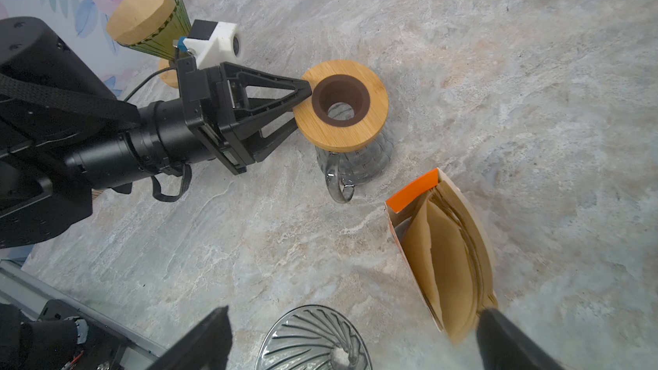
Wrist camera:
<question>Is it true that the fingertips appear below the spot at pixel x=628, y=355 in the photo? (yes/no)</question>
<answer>no</answer>
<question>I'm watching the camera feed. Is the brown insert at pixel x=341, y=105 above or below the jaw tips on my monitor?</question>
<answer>above</answer>
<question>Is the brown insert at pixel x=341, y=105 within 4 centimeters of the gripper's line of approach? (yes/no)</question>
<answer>yes</answer>
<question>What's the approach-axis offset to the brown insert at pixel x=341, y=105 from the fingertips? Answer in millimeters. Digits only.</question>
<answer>247</answer>
